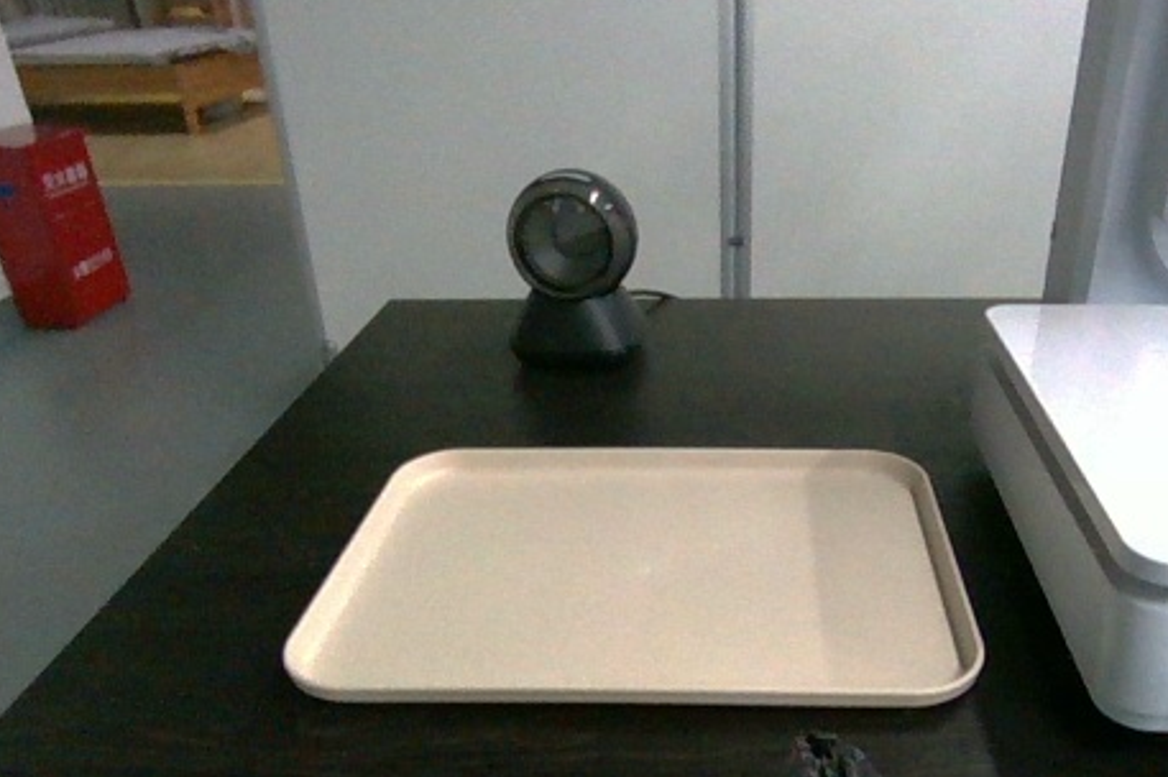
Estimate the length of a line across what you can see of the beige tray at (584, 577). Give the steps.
Physical size ~ 30.1 cm
Edges: (328, 577), (959, 577)
Apparent size = 959 - 328 = 631 px
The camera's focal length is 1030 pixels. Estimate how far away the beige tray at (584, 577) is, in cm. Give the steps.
Distance = focal length * physical size / apparent size = 1030 * 30.1 / 631 = 49.1 cm
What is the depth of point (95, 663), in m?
0.455
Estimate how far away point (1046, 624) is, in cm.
47.2
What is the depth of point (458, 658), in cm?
45.3
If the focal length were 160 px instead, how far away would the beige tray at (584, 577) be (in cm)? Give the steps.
Distance = focal length * physical size / apparent size = 160 * 30.1 / 631 = 7.6 cm
